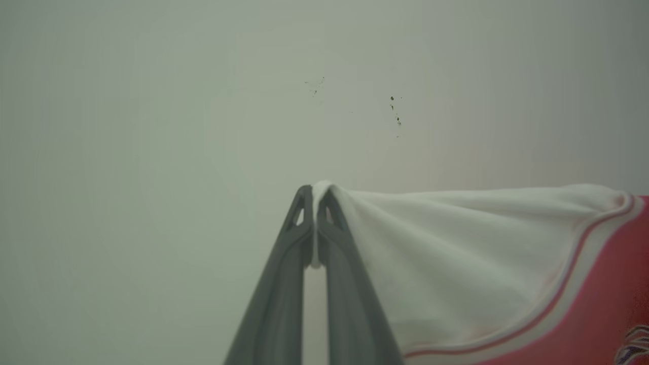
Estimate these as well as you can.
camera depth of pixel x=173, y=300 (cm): 30.4
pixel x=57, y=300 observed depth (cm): 30.6
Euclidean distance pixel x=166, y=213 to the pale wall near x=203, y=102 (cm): 18.7
